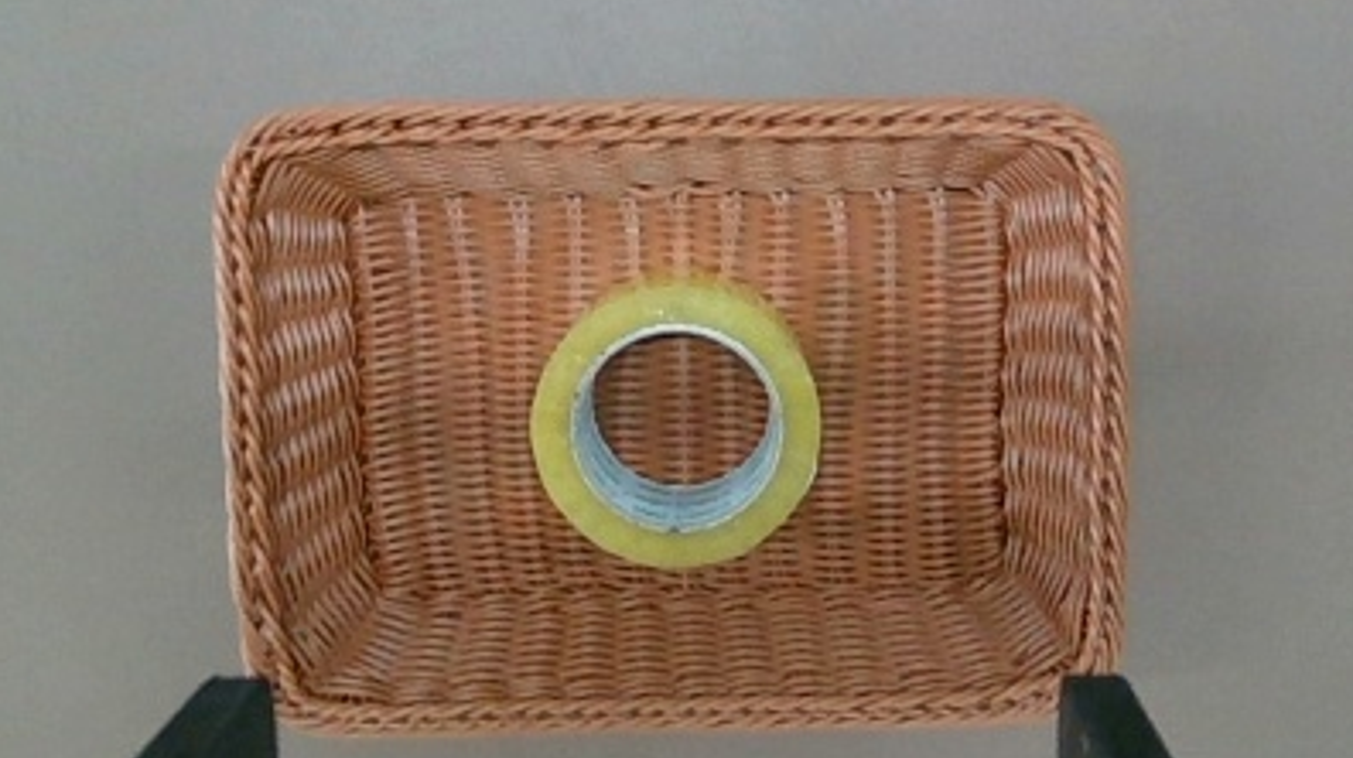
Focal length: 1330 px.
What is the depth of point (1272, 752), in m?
0.59
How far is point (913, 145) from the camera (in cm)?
52.0
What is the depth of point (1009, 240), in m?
0.56
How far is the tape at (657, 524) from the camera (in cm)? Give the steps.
Real size ~ 11.4 cm
Edge pixels: (575, 527), (781, 322)
Apparent size = sqrt((781 - 575)**2 + (527 - 322)**2) = 291 px
Distance = focal length * real size / apparent size = 1330 * 11.4 / 291 = 52.1 cm
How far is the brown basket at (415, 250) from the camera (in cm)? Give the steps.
Real size ~ 33.7 cm
Edge pixels: (226, 422), (1121, 408)
Apparent size = sqrt((1121 - 226)**2 + (422 - 408)**2) = 895 px
Distance = focal length * real size / apparent size = 1330 * 33.7 / 895 = 50.1 cm
